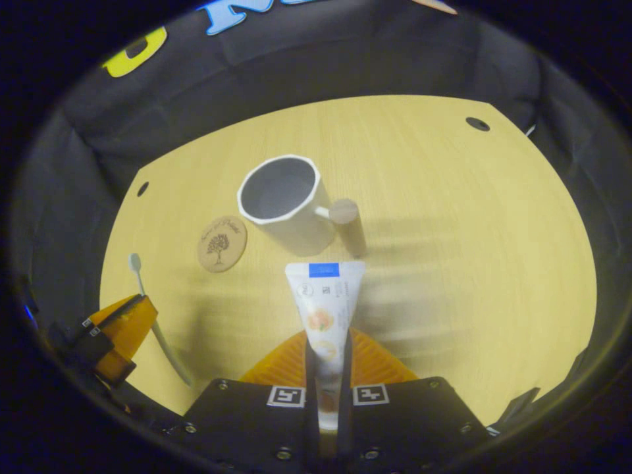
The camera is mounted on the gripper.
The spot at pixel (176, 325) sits 25.6 centimeters from the camera.
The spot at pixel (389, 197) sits 26.3 centimeters from the camera.
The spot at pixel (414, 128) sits 31.3 centimeters from the camera.
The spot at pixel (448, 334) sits 17.0 centimeters from the camera.
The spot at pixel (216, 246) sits 29.1 centimeters from the camera.
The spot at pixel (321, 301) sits 12.9 centimeters from the camera.
